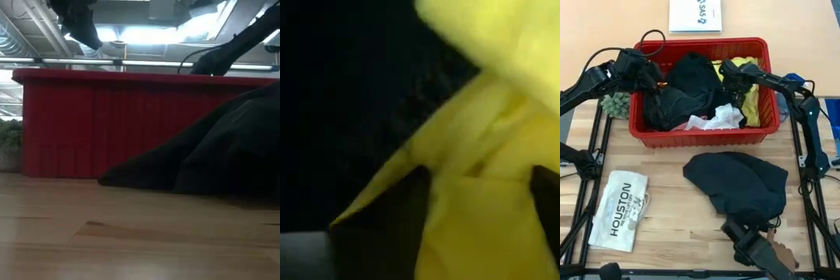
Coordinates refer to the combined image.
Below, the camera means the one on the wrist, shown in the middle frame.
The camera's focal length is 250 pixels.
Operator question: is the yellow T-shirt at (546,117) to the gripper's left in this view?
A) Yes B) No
B) No
